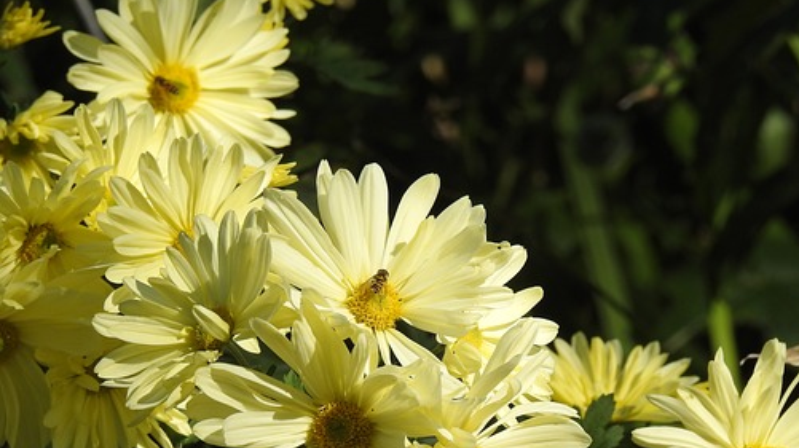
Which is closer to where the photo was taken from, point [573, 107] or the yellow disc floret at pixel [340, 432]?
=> yellow disc floret at pixel [340, 432]
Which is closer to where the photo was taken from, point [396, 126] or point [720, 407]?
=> point [720, 407]
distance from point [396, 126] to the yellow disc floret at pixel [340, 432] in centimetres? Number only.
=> 34.0
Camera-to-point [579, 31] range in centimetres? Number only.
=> 96.8
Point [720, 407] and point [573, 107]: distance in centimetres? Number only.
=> 50.9
